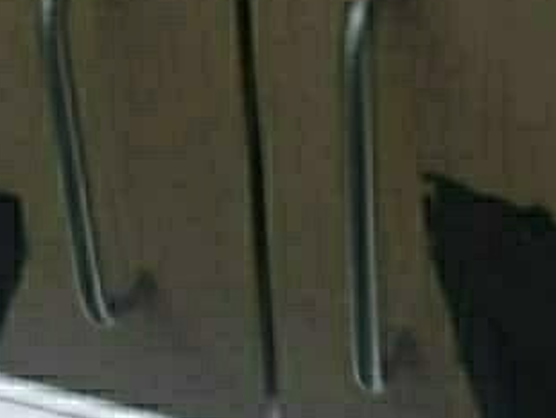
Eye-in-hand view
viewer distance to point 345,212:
32 centimeters
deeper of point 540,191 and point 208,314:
point 208,314
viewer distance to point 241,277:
35 centimeters
